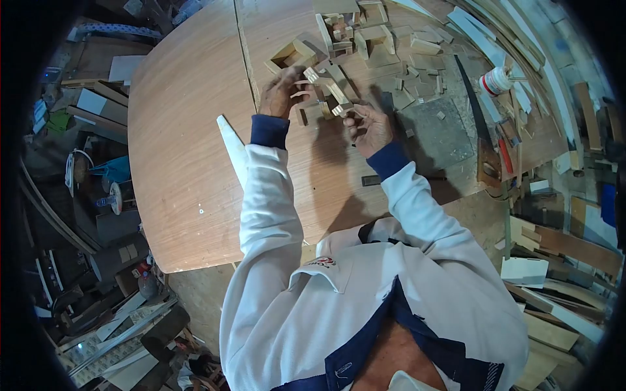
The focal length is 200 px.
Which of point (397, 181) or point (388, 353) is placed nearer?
point (388, 353)

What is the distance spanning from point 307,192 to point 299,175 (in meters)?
0.051

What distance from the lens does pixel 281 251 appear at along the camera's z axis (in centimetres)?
32.4

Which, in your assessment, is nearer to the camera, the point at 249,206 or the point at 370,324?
the point at 370,324

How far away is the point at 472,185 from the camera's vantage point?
0.491 meters

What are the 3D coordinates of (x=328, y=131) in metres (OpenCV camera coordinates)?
(0.011, -0.193, 0.526)

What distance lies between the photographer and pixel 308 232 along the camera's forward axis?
0.570 meters

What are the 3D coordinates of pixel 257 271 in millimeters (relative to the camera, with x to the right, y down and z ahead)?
(-96, 100, 268)

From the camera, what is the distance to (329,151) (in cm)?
53.2

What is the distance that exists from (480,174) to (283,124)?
563 millimetres

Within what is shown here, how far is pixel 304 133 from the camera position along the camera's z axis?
0.535 m

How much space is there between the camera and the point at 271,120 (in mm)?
313

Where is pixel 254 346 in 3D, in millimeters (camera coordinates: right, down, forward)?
(-76, 158, 168)

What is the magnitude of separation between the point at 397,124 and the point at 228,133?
0.498 m

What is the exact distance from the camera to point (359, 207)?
1.798 ft

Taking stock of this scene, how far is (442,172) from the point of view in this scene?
0.483 meters

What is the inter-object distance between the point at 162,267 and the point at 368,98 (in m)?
1.097

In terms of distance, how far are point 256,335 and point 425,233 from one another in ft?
1.001

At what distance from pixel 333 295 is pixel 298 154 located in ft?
1.339

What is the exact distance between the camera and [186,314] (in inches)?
66.46
